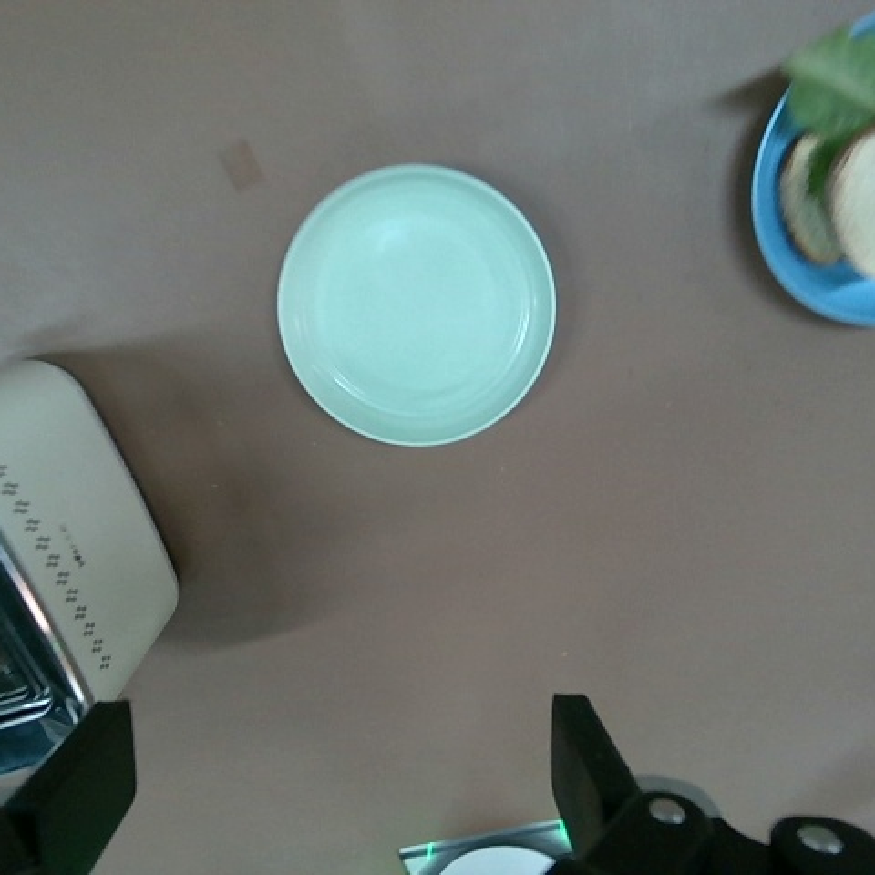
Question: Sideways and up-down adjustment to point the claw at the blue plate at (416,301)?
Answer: right: 1 inch and up: 5 inches

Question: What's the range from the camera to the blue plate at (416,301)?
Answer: around 21 inches

